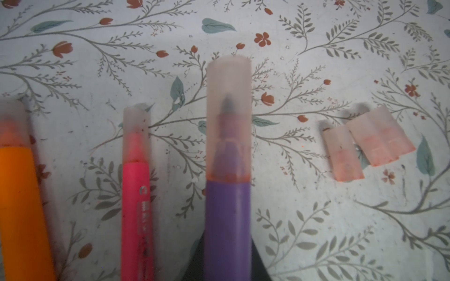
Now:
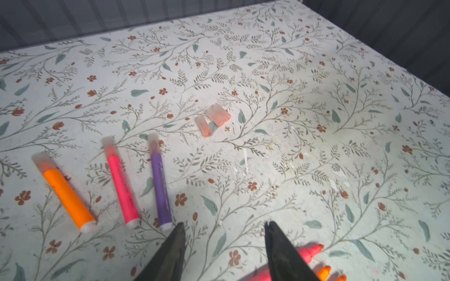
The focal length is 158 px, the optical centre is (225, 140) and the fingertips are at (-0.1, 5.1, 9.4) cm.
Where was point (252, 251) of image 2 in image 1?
out of view
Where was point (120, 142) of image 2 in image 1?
[160, 125]
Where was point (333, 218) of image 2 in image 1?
out of view
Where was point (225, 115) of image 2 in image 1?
[397, 143]
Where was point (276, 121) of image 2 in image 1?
out of view
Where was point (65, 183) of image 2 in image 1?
[30, 188]
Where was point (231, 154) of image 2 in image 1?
[395, 254]
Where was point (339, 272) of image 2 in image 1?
out of view
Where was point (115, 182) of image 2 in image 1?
[124, 233]
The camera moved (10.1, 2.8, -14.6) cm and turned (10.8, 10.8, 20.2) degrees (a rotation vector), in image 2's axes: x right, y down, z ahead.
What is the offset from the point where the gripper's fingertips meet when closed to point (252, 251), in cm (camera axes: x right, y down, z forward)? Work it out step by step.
Match in image 1: out of view, so can't triangulate
Estimated depth ≈ 19.6 cm
Right of the camera ≈ 3.4 cm
Down from the camera ≈ 12.9 cm
From the fingertips = (right, down, depth) − fingertips = (3.4, 12.9, 19.6) − (-0.1, 5.1, 9.4) = (3.5, 7.8, 10.2) cm
Between the fingers? no
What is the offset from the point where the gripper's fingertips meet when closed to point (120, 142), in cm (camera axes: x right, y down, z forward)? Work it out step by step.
Match in image 1: (160, 125)
Lens distortion: small
Without the rotation = (160, 125) rotated by (-10.8, -10.8, -20.2) degrees = (125, 186)
Parallax in y = 186 − 142 = 44 px
Pixels from centre = 186 − 140 = 46 px
Depth = (focal length × move down − pixels from centre × move ahead) ÷ parallax = (158 × 2.8 − 46 × (-14.6)) ÷ 44 = (442.4 − (-671.6)) ÷ 44 = 1114 ÷ 44 = 25.3 cm
Right of the camera = (x − centre x) × depth ÷ focal length = (120 − 225) × 25.3 ÷ 158 = -16.8 cm
Down from the camera = (y − centre y) × depth ÷ focal length = (142 − 140) × 25.3 ÷ 158 = 0.3 cm
From the fingertips = (right, down, depth) − fingertips = (-16.8, 0.3, 25.3) − (-0.1, 5.1, 9.4) = (-16.7, -4.8, 15.9) cm
Between the fingers? no
